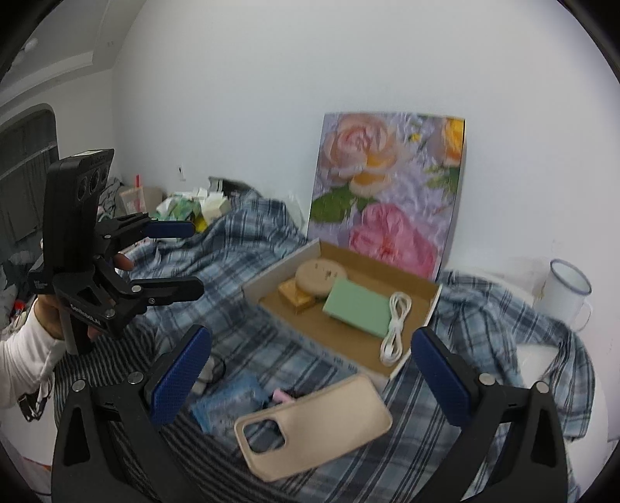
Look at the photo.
estimated 3D distance, point (184,258) to point (450,92) = 65.2 cm
true distance point (376,67) to point (192,411) = 64.6 cm
point (376,67) camera range = 36.2 cm
point (139,206) → point (133,340) length = 55.0 cm
point (450,92) distance to camera = 30.7 cm
range to point (139,206) = 61.5 cm
